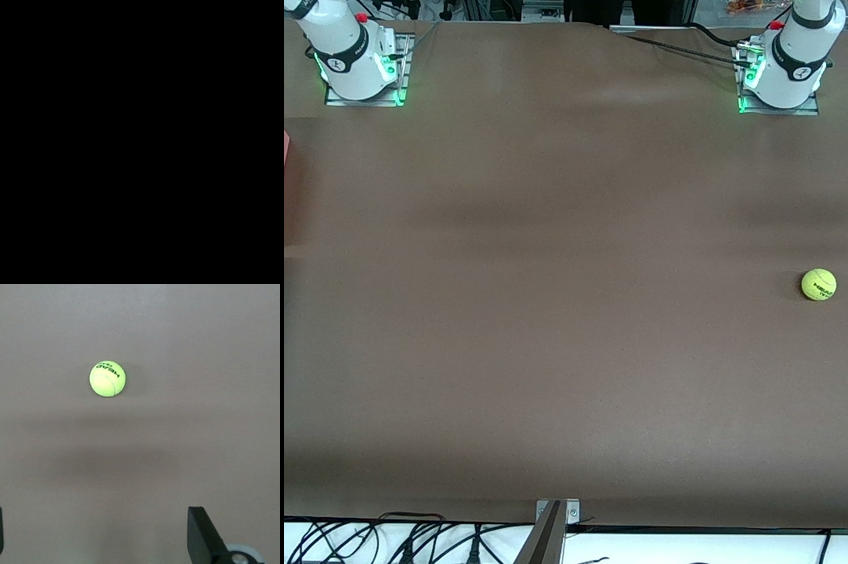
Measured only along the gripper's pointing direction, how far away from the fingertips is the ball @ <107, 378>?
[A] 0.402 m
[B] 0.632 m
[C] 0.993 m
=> A
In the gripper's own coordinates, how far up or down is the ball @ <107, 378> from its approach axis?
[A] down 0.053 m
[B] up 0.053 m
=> B
